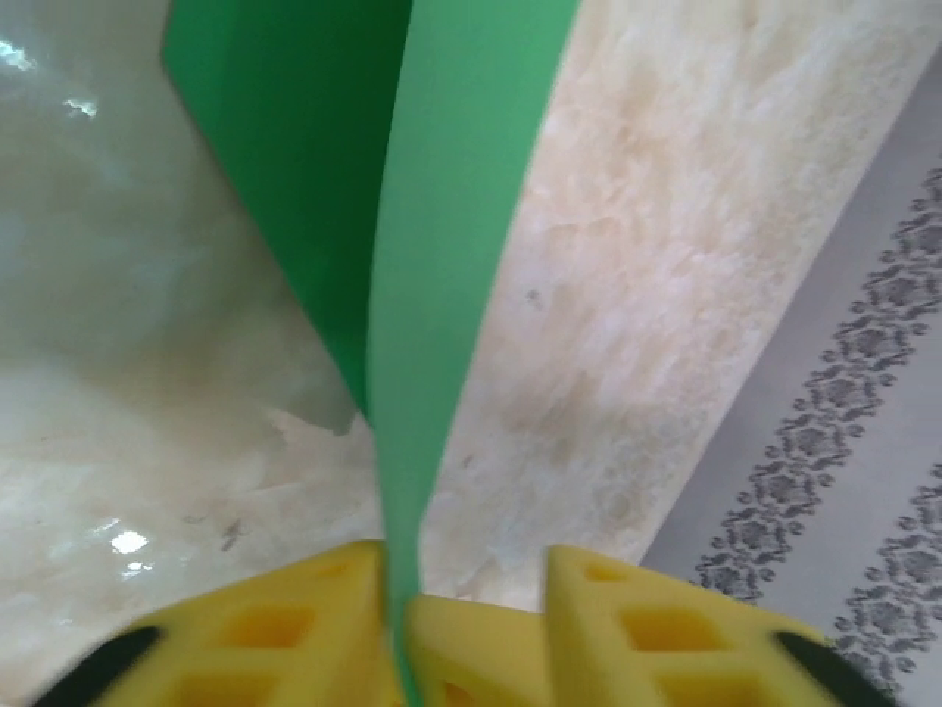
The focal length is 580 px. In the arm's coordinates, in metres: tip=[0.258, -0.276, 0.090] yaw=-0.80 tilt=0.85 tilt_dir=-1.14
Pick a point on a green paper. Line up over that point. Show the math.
Green paper: pixel (479, 65)
Where the gripper would land: (229, 362)
Offset right in the picture ≈ 0.081 m
Offset up in the picture ≈ 0.049 m
Picture right, in the arm's axes = (cos(yaw), sin(yaw)) = (cos(-0.80), sin(-0.80)) = (0.697, -0.717)
Picture up, in the arm's axes = (-sin(yaw), cos(yaw)) = (0.717, 0.697)
Move = offset right × picture right + offset up × picture up = 0.081 × (0.697, -0.717) + 0.049 × (0.717, 0.697) = (0.092, -0.024) m
Target = tip + move = (0.258, -0.276) + (0.092, -0.024) = (0.350, -0.300) m
Length of the move = √(0.092² + (-0.024)²) = 0.095 m
Lined up before moving (within 0.02 m)? 0.095 ≥ 0.02, so no
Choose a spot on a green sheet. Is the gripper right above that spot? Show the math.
Green sheet: pixel (289, 87)
Where the gripper would land: (229, 362)
Offset right in the picture ≈ 0.027 m
Offset up in the picture ≈ 0.053 m
Picture right, in the arm's axes = (cos(yaw), sin(yaw)) = (cos(-0.80), sin(-0.80)) = (0.697, -0.717)
Picture up, in the arm's axes = (-sin(yaw), cos(yaw)) = (0.717, 0.697)
Move = offset right × picture right + offset up × picture up = 0.027 × (0.697, -0.717) + 0.053 × (0.717, 0.697) = (0.057, 0.018) m
Target = tip + move = (0.258, -0.276) + (0.057, 0.018) = (0.315, -0.258) m
Length of the move = √(0.057² + 0.018²) = 0.060 m
Lined up (within 0.02 m)? 0.060 ≥ 0.02, so no
